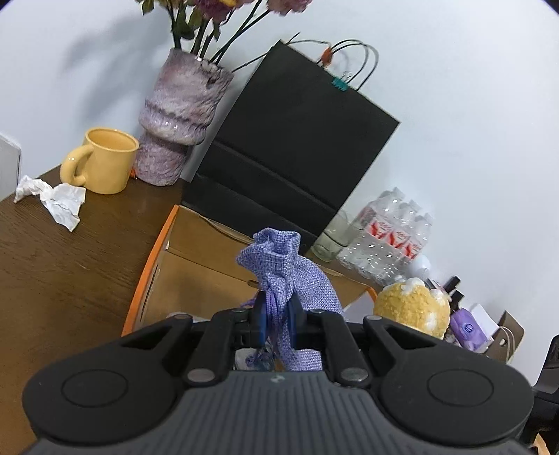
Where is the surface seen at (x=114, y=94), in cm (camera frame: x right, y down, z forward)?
(-36.6, -29.9, 44.2)

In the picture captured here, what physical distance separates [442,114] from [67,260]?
0.750 metres

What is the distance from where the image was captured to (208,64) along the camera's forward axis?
1.110ft

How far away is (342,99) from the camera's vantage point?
15.47 inches

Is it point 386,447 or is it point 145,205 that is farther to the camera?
point 145,205

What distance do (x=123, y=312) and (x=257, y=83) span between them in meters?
0.368

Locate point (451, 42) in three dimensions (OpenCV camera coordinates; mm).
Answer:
(409, -444, 403)

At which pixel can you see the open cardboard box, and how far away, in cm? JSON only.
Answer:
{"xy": [195, 270], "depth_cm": 33.1}

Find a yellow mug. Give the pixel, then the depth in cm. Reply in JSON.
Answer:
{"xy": [104, 159], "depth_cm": 30.6}

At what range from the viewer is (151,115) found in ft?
1.207

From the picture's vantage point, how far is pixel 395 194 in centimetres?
55.6

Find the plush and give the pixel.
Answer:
(411, 308)

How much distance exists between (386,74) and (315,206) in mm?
333

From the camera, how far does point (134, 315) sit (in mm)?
155

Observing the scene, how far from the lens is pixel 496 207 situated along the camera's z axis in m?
0.616

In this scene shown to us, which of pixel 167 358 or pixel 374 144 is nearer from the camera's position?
pixel 167 358

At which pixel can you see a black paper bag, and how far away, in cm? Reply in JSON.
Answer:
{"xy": [293, 150], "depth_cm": 42.5}

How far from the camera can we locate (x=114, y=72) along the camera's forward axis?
0.418 m

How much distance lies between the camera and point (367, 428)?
0.126ft

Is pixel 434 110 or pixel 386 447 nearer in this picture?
pixel 386 447

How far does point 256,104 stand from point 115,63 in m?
0.367

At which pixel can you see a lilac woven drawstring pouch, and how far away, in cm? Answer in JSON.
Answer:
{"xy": [285, 273], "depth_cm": 13.8}
